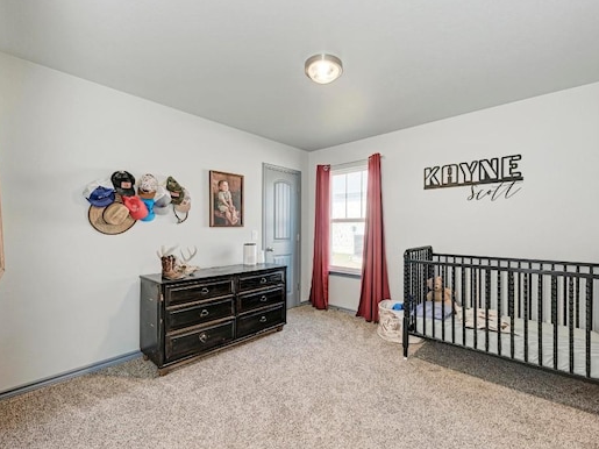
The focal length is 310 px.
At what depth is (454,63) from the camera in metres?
2.17

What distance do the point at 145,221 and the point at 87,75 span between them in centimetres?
122

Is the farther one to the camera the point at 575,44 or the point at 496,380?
the point at 496,380

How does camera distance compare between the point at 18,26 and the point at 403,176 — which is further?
the point at 403,176

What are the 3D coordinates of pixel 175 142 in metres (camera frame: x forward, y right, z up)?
(3.09, -1.21, 0.80)

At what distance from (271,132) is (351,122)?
0.98m

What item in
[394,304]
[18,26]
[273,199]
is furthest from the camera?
[273,199]

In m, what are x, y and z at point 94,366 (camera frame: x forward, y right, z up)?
(2.56, -1.64, -1.15)

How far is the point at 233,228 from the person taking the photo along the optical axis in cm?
362

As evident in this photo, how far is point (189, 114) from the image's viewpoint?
3200 millimetres

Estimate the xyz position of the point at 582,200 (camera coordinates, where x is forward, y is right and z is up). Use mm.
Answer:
(2482, 2358, 198)

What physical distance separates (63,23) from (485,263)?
374 cm

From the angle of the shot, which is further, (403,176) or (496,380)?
(403,176)

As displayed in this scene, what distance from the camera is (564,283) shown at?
2059mm

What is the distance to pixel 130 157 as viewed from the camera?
2.79 meters

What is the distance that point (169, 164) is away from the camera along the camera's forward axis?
304 cm

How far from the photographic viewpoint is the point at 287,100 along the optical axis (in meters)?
2.84

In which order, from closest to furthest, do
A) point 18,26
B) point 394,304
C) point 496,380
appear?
point 18,26
point 496,380
point 394,304

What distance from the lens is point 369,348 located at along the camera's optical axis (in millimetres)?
2922

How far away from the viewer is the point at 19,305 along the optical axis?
2242mm

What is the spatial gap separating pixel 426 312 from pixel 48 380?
3.02 metres

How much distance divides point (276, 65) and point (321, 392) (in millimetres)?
2358

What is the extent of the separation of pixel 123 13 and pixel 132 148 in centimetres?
125
